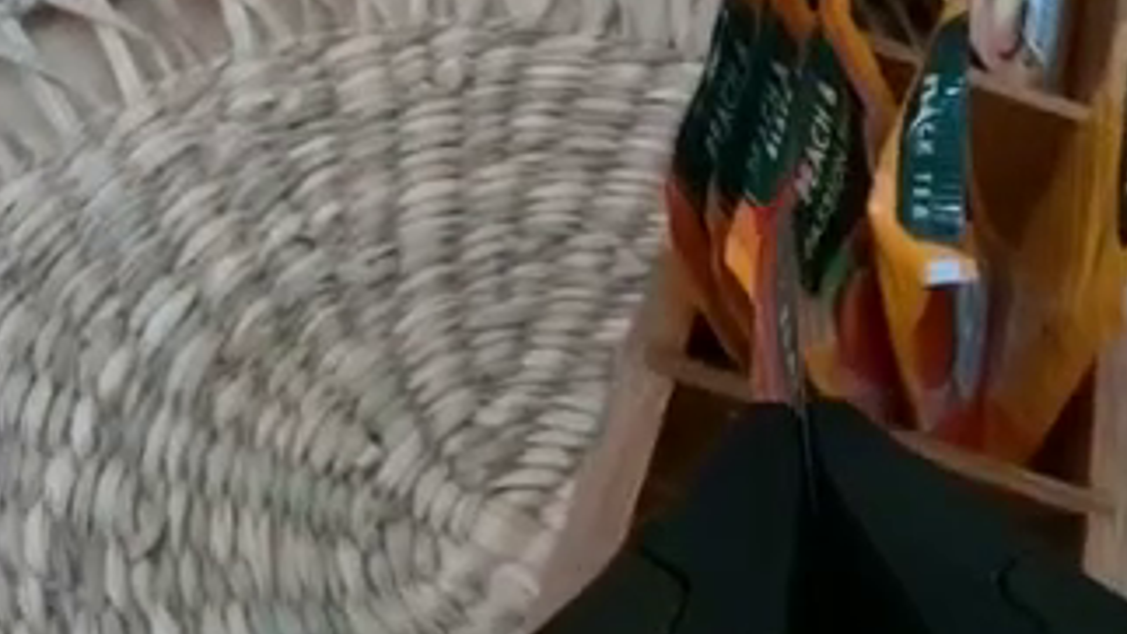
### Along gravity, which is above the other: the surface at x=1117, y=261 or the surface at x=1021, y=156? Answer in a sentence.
The surface at x=1117, y=261 is higher.

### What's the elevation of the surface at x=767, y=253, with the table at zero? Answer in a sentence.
Its height is 7.2 cm.

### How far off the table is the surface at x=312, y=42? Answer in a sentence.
Its height is 0.0 cm.

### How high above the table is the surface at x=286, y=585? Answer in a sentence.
Its height is 0.0 cm.

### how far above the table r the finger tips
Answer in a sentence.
The drop is 9.9 cm.

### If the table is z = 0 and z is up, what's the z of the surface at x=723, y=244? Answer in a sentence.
Its height is 7.3 cm.

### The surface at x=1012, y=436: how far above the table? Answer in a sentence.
It's 5.0 cm up.

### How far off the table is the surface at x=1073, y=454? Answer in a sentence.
It's 5.2 cm up.

